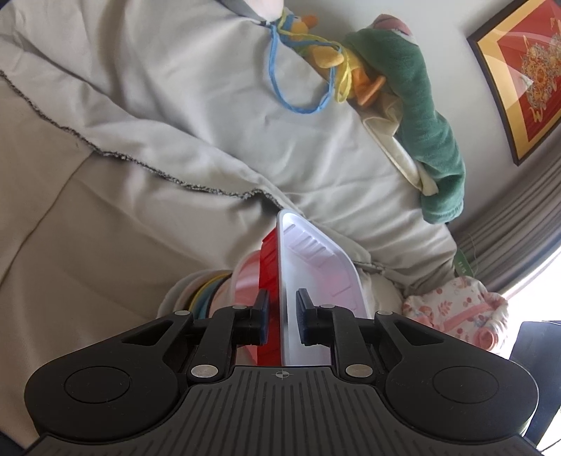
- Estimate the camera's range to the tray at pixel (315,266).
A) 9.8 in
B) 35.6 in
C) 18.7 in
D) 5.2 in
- A) 9.8 in
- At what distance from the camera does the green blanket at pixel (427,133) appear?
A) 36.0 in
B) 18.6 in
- B) 18.6 in
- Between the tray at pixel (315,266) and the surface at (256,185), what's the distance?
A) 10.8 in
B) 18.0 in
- A) 10.8 in
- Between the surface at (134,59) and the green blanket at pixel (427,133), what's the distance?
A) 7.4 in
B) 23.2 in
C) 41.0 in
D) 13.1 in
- B) 23.2 in
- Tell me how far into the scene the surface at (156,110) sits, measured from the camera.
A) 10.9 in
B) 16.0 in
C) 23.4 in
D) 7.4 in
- B) 16.0 in
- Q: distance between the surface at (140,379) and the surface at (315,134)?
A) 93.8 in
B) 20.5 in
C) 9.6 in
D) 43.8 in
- B) 20.5 in
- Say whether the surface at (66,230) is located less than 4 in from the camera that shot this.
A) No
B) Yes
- A) No
